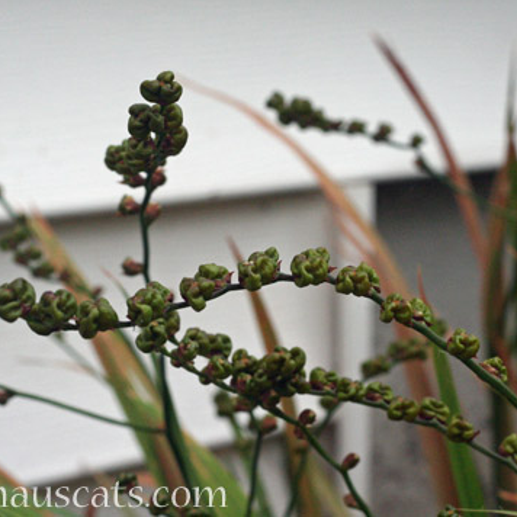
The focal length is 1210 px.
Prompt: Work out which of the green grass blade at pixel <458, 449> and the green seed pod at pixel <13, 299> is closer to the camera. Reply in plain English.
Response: The green seed pod.

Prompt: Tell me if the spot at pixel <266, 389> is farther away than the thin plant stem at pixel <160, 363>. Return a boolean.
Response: false

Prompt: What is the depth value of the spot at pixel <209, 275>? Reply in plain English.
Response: 26.3 cm from the camera.

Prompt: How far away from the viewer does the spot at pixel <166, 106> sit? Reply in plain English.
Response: Looks like 26.0 cm.

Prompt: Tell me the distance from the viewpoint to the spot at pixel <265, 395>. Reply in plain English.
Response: Close to 28.1 cm.

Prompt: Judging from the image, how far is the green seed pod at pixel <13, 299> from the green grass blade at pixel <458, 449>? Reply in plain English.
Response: That's roughly 17.1 cm.

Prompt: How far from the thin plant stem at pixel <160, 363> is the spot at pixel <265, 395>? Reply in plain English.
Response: I get 5.0 cm.

